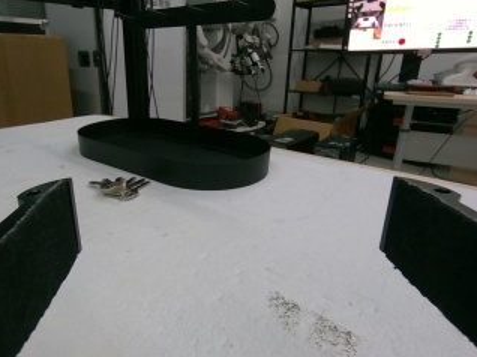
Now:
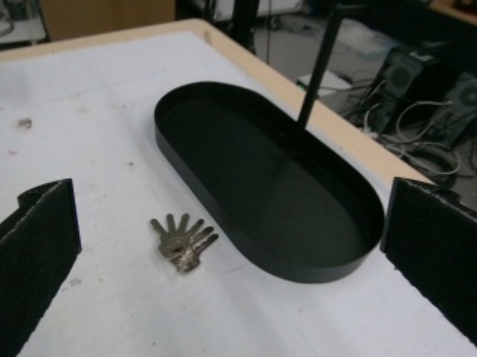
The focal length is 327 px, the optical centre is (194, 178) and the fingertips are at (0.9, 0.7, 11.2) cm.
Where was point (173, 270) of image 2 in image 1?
[116, 200]
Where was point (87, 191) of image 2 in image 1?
[26, 181]
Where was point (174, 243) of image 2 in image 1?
[114, 188]
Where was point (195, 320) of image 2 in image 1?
[144, 216]
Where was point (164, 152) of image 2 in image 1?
[89, 156]
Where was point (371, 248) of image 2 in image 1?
[268, 150]
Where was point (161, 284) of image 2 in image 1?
[107, 207]
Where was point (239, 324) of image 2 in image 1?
[183, 212]
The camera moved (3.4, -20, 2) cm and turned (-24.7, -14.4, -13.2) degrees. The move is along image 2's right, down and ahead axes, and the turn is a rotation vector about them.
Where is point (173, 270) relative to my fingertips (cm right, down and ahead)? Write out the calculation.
Match in image 1: (116, 200)
Lens distortion: small
Corrected for the turn = (116, 200) rotated by (24.7, 14.4, 13.2) degrees = (212, 45)
Parallax in y = 45 - 270 = -225 px
Pixels from centre = 45 - 178 = -133 px
Depth = (focal length · move down - pixels from centre · move ahead) / parallax = (327 · (-20) - (-133) · 2) / (-225) = (-6540 - (-266)) / (-225) = -6274 / (-225) = 27.9 cm
Right of the camera = (x - centre x) · depth / focal length = (173 - 194) · 27.9 / 327 = -1.8 cm
Down from the camera = (y - centre y) · depth / focal length = (270 - 178) · 27.9 / 327 = 7.8 cm
From the fingertips = (right, down, depth) - fingertips = (-1.8, 7.8, 27.9) - (0.9, 0.7, 11.2) = (-2.7, 7.1, 16.7) cm
Between the fingers? no
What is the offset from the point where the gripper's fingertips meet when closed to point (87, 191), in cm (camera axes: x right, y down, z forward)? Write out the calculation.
Match in image 1: (26, 181)
Lens distortion: small
Corrected for the turn = (26, 181) rotated by (24.7, 14.4, 13.2) degrees = (128, 7)
Parallax in y = 7 - 191 = -184 px
Pixels from centre = 7 - 178 = -171 px
Depth = (focal length · move down - pixels from centre · move ahead) / parallax = (327 · (-20) - (-171) · 2) / (-184) = (-6540 - (-342)) / (-184) = -6198 / (-184) = 33.7 cm
Right of the camera = (x - centre x) · depth / focal length = (87 - 194) · 33.7 / 327 = -11.0 cm
Down from the camera = (y - centre y) · depth / focal length = (191 - 178) · 33.7 / 327 = 1.3 cm
From the fingertips = (right, down, depth) - fingertips = (-11.0, 1.3, 33.7) - (0.9, 0.7, 11.2) = (-11.9, 0.6, 22.5) cm
Between the fingers? no
